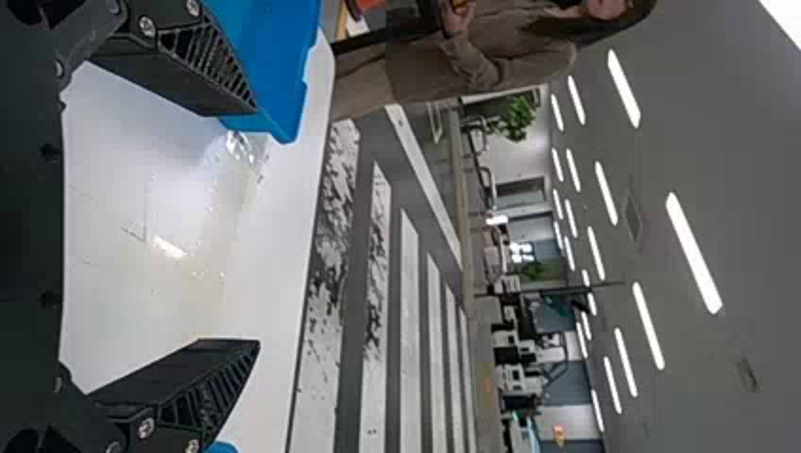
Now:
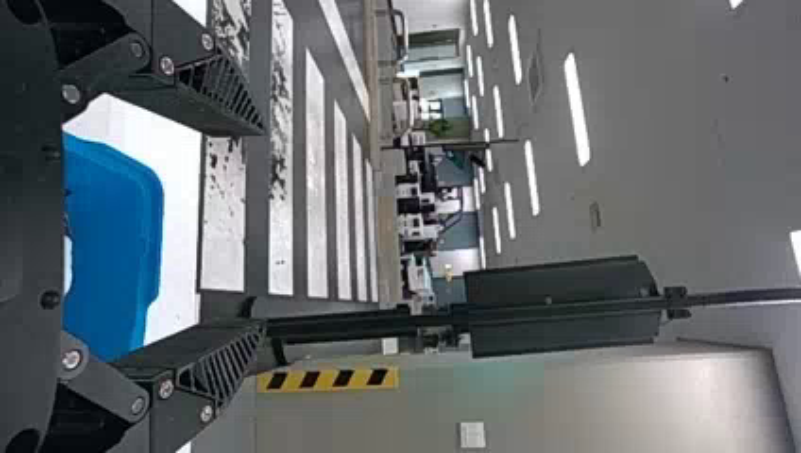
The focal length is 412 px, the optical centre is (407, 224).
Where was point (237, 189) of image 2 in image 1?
[332, 353]
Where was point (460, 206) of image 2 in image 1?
[564, 355]
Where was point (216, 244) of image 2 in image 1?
[307, 416]
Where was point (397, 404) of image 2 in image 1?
out of view
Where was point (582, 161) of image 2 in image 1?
[712, 307]
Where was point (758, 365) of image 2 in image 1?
out of view
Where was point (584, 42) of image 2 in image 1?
[683, 179]
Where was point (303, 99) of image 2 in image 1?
[398, 257]
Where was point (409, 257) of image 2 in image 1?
[510, 416]
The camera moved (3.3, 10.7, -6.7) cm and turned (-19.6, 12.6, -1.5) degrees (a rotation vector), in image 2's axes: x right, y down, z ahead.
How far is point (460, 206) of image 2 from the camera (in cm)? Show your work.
Match in image 1: (564, 355)
Lens distortion: small
Without the rotation = (564, 355) rotated by (19.6, -12.6, 1.5) degrees = (460, 209)
Parallax in y = 209 − 206 = 3 px, too small to triangulate
Depth ≈ 1125.7 cm
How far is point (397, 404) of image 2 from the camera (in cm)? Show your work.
Match in image 1: out of view, so can't triangulate
Depth ≈ 215.5 cm
